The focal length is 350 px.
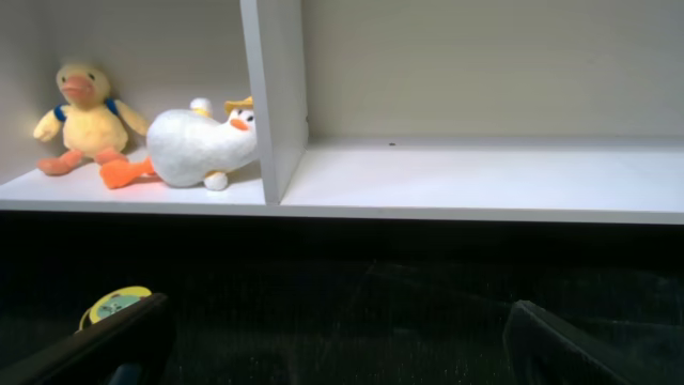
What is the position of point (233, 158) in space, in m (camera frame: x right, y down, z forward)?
(-0.105, -0.036, 0.343)

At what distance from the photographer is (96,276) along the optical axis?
0.38 m

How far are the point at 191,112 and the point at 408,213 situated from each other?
0.24m

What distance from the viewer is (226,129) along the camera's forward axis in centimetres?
33.9

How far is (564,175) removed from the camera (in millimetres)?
356

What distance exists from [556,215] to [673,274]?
174 mm

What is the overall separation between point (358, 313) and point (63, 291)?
303 millimetres

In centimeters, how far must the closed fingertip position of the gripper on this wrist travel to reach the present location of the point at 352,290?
25.3

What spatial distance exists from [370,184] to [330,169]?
5.8 centimetres

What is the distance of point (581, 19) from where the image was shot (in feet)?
1.31

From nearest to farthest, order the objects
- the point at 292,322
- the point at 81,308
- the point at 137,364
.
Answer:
the point at 137,364 → the point at 292,322 → the point at 81,308

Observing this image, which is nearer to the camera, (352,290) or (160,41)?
(352,290)

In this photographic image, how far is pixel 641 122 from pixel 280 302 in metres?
0.50

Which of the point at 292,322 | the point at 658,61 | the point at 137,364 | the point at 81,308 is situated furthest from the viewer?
the point at 658,61

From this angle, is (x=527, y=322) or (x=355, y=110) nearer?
(x=527, y=322)

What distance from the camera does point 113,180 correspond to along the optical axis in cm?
35.5

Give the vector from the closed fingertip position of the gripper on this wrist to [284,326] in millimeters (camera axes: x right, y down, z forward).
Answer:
(-49, 84, 207)

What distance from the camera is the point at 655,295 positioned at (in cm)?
32.5

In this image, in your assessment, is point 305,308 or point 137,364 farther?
point 305,308

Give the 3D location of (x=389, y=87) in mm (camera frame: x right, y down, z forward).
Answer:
(63, -140, 449)

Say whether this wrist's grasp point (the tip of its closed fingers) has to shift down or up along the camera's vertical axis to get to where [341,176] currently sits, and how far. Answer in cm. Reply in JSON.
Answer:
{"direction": "up", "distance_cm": 5.0}

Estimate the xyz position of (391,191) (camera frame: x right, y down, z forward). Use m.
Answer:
(0.049, -0.004, 0.333)

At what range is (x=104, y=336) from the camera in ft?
0.24

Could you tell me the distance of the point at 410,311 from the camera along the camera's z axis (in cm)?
31.7

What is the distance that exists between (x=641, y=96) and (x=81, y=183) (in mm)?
662

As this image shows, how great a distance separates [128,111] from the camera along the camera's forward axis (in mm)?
440

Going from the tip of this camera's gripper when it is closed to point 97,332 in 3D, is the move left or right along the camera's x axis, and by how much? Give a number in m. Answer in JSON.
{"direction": "left", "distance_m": 0.051}
